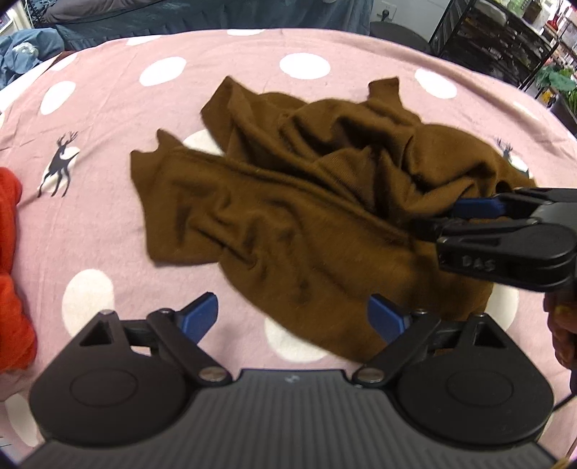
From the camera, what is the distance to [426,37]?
983mm

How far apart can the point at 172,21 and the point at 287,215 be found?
924mm

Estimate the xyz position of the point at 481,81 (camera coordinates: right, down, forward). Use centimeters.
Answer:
(32.9, -26.3, 31.8)

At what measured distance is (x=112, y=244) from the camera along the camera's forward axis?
0.211 meters

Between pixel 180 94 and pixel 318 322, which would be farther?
pixel 180 94

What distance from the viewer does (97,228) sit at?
0.214 m

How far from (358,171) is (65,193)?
0.311m

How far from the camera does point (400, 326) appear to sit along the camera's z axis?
0.103m

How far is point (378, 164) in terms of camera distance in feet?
0.678

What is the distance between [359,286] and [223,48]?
372mm

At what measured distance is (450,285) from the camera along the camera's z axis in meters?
0.193

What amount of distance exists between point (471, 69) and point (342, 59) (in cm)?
77.7

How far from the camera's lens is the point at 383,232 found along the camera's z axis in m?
0.214

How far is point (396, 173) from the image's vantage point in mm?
196

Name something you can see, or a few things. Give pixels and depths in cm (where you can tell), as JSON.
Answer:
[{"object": "dark wire rack", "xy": [505, 40]}, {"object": "crumpled brown garment", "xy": [307, 202], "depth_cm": 21.2}, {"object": "orange-red garment", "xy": [11, 271]}, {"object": "pink spotted cloth", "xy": [108, 108], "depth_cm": 26.3}]

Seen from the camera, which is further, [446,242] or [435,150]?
[435,150]

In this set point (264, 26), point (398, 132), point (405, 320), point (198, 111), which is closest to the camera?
point (405, 320)

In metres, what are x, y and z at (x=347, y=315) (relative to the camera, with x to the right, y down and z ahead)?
(0.045, 0.066, 0.204)
